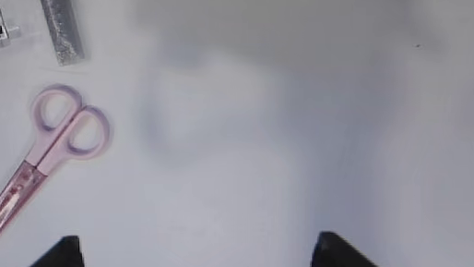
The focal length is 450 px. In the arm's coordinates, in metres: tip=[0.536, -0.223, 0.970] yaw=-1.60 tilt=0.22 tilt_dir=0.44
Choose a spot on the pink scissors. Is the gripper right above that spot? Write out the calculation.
Pink scissors: pixel (40, 160)
Going straight down, the gripper lands at: (217, 128)
Gap right in the picture ≈ -0.116 m
Gap up in the picture ≈ -0.022 m
Picture right, in the arm's axes = (cos(yaw), sin(yaw)) = (cos(-1.60), sin(-1.60)) = (-0.029, -1.000)
Picture up, in the arm's axes = (-sin(yaw), cos(yaw)) = (1.000, -0.029)
Move = gap right × picture right + gap up × picture up = -0.116 × (-0.029, -1.000) + (-0.022) × (1.000, -0.029) = (-0.019, 0.117) m
Target = tip + move = (0.536, -0.223) + (-0.019, 0.117) = (0.517, -0.106) m
Distance to move = √((-0.019)² + 0.117²) = 0.119 m
Lined up (within 0.02 m)? 0.119 ≥ 0.02, so no
